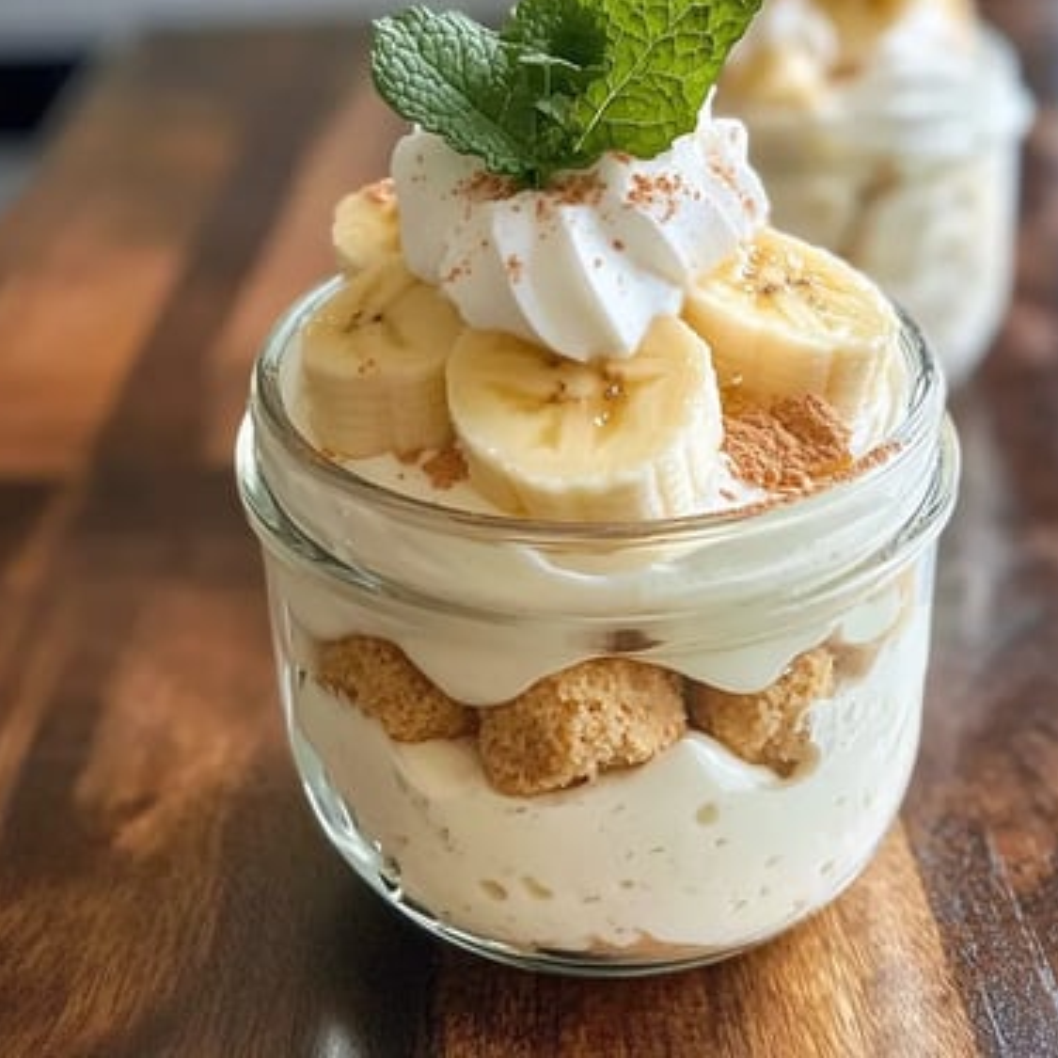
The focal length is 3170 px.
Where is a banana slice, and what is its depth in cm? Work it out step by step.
Pixel: (588, 427)
Edges: (452, 413), (720, 438)
Apparent size = sqrt((720 - 452)^2 + (438 - 413)^2) = 269 px
Real size ≈ 3.3 cm
Depth = focal length * real size / apparent size = 3170 * 3.3 / 269 = 38.9 cm
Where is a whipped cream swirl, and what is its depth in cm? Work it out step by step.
Pixel: (576, 235)
Edges: (404, 252), (765, 218)
Apparent size = sqrt((765 - 404)^2 + (252 - 218)^2) = 363 px
Real size ≈ 4.6 cm
Depth = focal length * real size / apparent size = 3170 * 4.6 / 363 = 40.2 cm
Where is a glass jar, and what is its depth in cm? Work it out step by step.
Pixel: (627, 613)
Edges: (277, 664), (915, 709)
Apparent size = sqrt((915 - 277)^2 + (709 - 664)^2) = 640 px
Real size ≈ 7.9 cm
Depth = focal length * real size / apparent size = 3170 * 7.9 / 640 = 39.1 cm
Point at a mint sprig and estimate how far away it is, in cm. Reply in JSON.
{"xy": [576, 52], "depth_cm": 41.0}
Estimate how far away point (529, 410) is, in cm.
38.9
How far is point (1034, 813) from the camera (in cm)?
45.2
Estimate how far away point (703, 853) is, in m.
0.40
